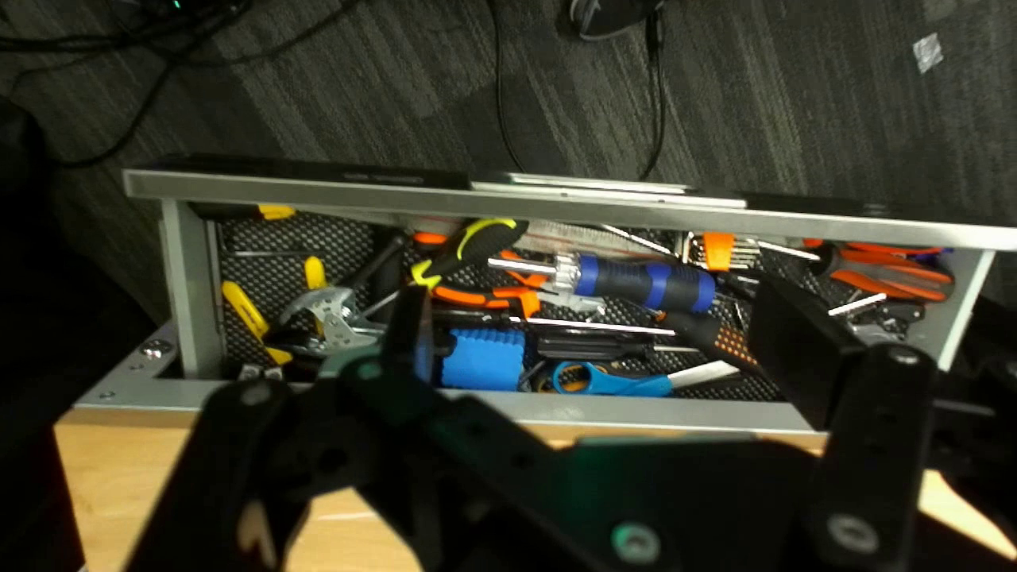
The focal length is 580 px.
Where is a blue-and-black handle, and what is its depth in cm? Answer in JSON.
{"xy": [643, 284], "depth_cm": 49.9}
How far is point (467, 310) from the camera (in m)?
0.521
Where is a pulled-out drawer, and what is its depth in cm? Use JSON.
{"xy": [301, 193], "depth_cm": 44.2}
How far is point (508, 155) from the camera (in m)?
1.507
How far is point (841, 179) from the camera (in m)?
1.543
